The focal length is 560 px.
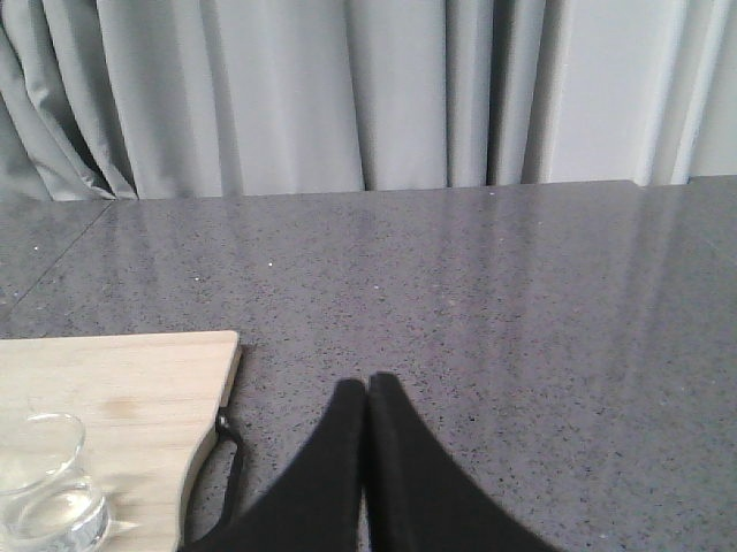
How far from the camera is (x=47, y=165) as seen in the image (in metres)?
0.702

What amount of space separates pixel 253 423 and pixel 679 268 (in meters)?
0.416

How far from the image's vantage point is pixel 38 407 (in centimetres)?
36.8

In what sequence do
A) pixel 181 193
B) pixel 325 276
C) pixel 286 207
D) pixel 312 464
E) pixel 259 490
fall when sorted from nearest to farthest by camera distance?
pixel 312 464, pixel 259 490, pixel 325 276, pixel 286 207, pixel 181 193

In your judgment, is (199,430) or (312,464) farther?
(199,430)

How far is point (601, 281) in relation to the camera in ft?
1.703

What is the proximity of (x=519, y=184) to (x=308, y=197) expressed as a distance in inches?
11.22

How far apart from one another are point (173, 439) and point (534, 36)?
0.574 meters

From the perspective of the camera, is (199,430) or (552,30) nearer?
(199,430)

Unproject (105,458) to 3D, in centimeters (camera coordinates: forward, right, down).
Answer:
(32.7, -15.4, 11.2)

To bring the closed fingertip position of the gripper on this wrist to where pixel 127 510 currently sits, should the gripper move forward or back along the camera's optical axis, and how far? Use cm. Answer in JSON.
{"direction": "forward", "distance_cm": 17.8}

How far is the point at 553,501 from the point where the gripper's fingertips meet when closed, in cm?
24.1

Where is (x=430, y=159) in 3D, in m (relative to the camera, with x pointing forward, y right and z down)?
(0.716, 0.072, -0.133)

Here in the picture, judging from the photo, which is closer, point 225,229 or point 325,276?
point 325,276

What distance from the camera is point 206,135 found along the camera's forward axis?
2.343ft

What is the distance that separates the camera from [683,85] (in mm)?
672

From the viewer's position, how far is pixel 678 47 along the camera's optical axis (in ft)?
2.125

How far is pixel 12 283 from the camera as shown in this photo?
0.544 m

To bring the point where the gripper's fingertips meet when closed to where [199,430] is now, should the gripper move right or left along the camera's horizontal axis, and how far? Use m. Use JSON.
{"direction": "left", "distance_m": 0.106}

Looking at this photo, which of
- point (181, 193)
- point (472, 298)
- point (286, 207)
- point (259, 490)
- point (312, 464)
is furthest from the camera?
point (181, 193)

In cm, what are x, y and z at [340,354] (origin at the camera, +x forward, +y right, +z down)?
(43.2, -2.5, 7.0)

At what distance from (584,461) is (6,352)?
40.9 cm

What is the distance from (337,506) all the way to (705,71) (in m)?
0.743

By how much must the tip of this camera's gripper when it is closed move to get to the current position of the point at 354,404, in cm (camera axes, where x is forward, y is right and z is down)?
(-1.8, -0.4, -0.7)

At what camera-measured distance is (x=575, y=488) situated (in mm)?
322

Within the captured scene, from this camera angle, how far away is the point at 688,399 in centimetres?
38.1

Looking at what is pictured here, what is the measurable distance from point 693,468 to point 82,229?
24.69 inches
